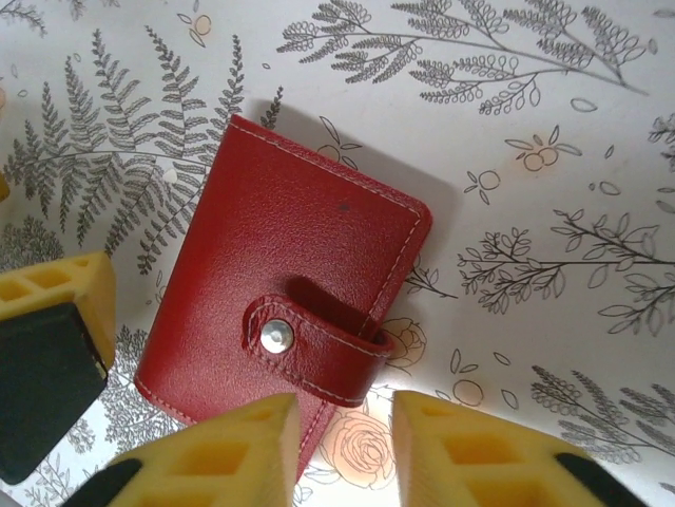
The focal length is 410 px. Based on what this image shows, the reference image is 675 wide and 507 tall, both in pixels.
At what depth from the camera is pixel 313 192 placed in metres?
0.122

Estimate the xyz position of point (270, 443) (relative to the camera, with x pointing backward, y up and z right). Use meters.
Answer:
(-0.068, -0.031, -0.012)

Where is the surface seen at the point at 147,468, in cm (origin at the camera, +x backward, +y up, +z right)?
(-6.2, -3.2, -2.9)

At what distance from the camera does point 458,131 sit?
0.403 ft

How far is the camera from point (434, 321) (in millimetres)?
128

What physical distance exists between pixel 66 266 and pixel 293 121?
89mm

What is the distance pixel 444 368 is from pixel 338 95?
0.309 ft

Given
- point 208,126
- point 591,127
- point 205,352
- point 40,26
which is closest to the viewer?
point 591,127

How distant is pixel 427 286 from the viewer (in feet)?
0.421

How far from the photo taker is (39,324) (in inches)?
4.23

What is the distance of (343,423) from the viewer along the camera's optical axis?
0.461 feet

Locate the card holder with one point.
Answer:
(296,264)

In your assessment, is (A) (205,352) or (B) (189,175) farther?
(B) (189,175)

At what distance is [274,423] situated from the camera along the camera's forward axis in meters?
0.075

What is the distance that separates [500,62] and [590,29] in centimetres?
2.3

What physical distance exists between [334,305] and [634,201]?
0.086 meters

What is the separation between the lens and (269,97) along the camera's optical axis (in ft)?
0.477

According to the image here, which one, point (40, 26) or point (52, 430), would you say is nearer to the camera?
point (52, 430)
